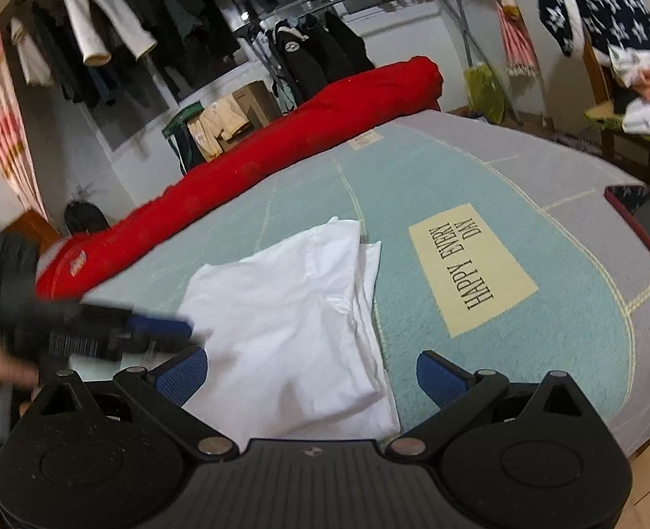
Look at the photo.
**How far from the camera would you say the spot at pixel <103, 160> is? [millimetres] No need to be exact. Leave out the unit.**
2208

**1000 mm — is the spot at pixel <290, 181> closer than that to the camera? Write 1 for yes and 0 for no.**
1

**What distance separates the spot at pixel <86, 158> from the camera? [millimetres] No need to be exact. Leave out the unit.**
2017

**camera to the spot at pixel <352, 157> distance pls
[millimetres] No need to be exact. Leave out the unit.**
670

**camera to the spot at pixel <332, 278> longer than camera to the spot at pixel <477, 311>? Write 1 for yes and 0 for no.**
1

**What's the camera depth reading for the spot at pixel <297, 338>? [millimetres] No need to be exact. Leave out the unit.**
261

